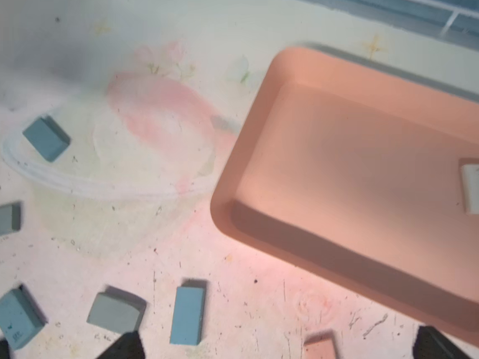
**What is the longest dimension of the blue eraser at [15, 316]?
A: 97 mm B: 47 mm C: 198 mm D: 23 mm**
B

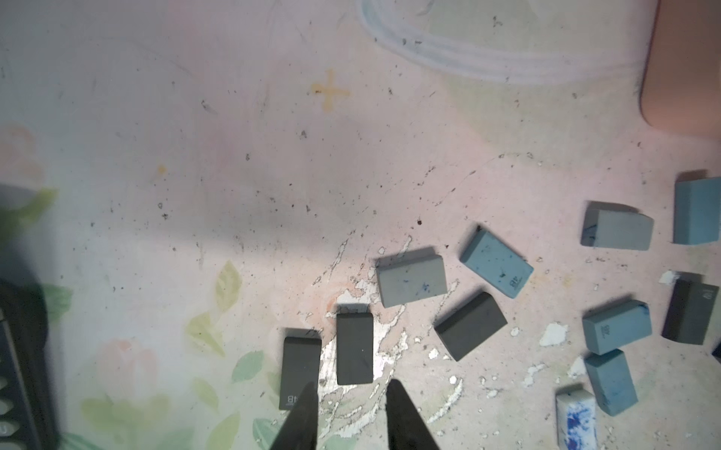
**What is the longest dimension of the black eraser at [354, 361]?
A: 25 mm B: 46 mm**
B

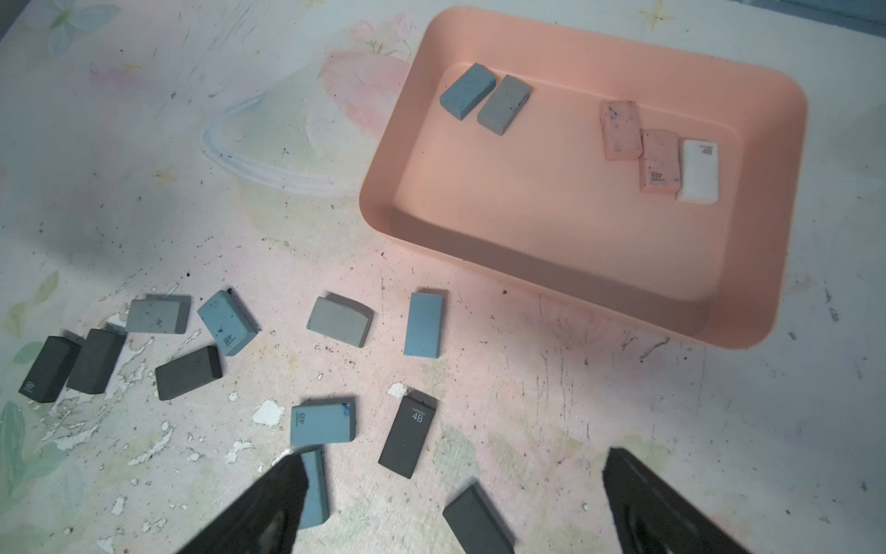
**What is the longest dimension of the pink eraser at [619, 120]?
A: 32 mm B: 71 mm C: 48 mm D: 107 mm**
C

